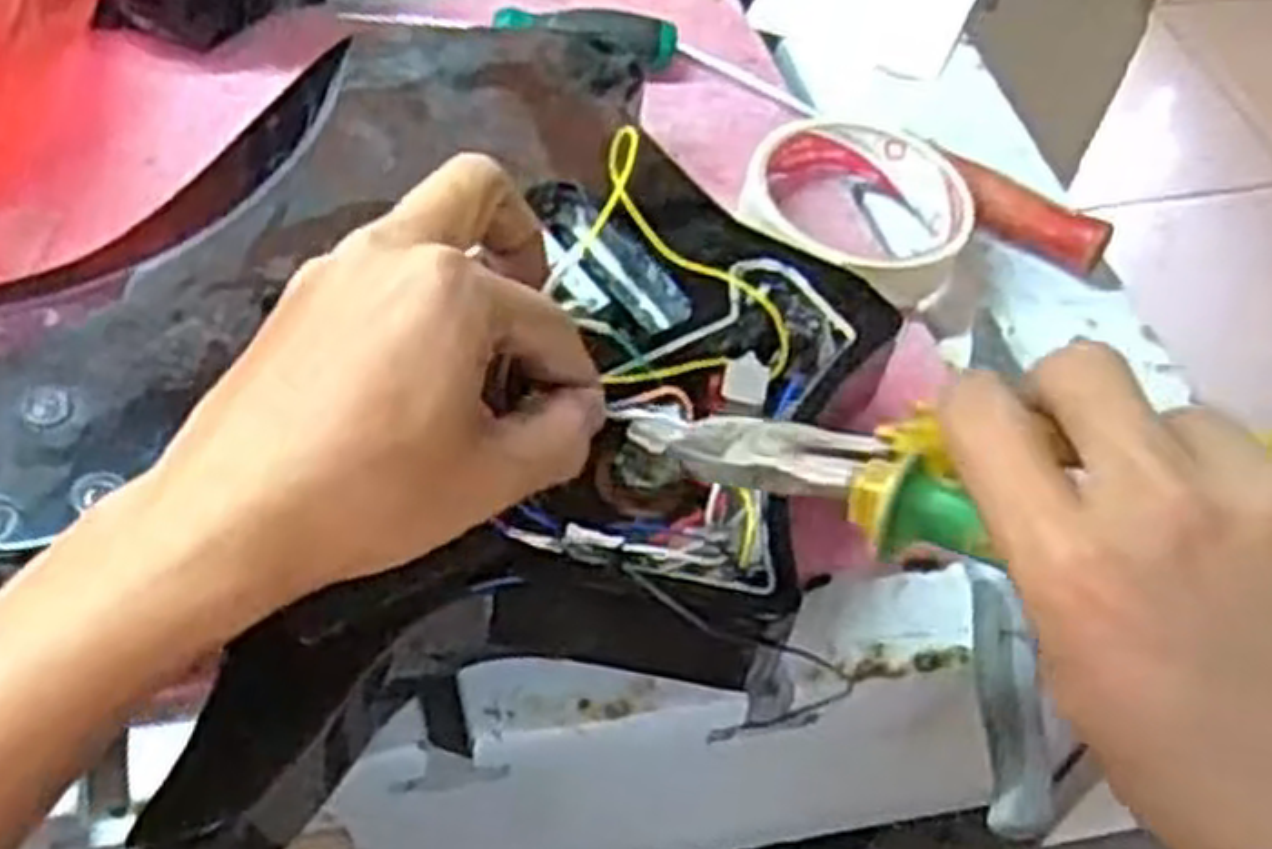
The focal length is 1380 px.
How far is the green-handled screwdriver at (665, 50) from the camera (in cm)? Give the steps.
Edges: (494, 11), (816, 111)
True span parallel to the image plane ≈ 14.9 cm
Apparent span = sqrt((816 - 494)^2 + (111 - 11)^2) = 337 px
Distance from the camera = focal length * true span / apparent span = 1380 * 14.9 / 337 = 61.0 cm
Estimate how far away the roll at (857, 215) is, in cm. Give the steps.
Edges: (757, 145), (960, 258)
True span parallel to the image plane ≈ 9.4 cm
Apparent span = sqrt((960 - 757)^2 + (258 - 145)^2) = 232 px
Distance from the camera = focal length * true span / apparent span = 1380 * 9.4 / 232 = 55.9 cm
